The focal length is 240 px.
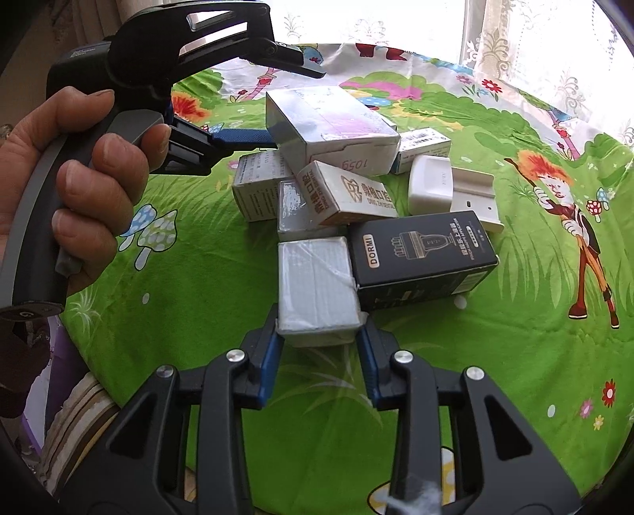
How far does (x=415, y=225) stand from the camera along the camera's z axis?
0.13 metres

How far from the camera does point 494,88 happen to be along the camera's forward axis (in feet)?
0.99

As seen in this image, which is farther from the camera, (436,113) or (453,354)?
(436,113)

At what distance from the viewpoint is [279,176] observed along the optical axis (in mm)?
159

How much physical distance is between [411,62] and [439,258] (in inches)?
17.52

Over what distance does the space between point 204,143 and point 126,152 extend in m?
0.09

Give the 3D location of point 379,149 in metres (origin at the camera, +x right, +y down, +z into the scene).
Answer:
(0.035, -0.059, 0.138)

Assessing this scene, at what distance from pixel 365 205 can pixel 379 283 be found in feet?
0.14

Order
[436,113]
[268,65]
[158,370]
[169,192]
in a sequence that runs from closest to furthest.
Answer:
[158,370] → [268,65] → [169,192] → [436,113]

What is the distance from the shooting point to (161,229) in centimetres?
19.6

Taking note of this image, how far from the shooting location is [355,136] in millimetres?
125

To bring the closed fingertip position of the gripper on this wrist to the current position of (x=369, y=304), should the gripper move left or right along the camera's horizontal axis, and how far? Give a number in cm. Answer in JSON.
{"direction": "right", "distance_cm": 2.5}

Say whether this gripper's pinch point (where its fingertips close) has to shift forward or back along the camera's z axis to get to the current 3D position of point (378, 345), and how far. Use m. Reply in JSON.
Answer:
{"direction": "back", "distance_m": 0.044}

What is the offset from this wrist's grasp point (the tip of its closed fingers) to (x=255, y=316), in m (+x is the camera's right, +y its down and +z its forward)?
(-0.043, 0.008, 0.017)

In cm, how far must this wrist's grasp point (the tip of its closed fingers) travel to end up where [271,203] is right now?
9.0

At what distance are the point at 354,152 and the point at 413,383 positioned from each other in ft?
0.39

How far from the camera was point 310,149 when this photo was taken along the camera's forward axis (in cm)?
11.8

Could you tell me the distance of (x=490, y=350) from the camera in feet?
0.38

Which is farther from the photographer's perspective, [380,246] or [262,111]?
[262,111]

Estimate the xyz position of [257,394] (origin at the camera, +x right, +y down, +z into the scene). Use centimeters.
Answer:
(-2.0, 4.7, 6.5)

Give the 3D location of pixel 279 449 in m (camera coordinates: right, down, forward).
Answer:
(-0.023, 0.111, 0.098)

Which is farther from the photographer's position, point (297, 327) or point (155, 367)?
point (155, 367)

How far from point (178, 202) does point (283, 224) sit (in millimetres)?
152

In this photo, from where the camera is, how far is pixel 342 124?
131mm

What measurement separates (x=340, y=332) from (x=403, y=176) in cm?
16.2

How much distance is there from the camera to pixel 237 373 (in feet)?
0.23

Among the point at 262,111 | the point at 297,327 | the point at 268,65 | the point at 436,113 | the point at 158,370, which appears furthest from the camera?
the point at 262,111
